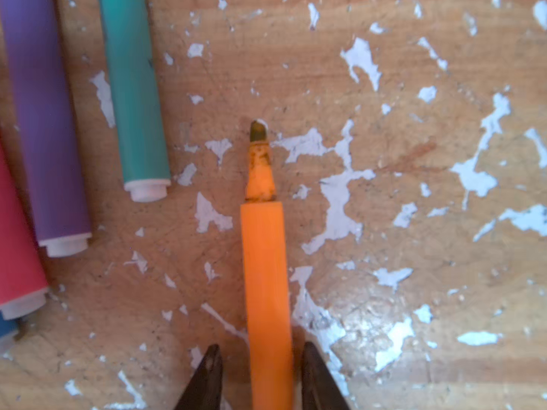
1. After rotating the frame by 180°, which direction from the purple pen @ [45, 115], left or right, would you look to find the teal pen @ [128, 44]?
Left.
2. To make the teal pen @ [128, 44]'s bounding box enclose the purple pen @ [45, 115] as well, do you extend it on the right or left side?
Left.
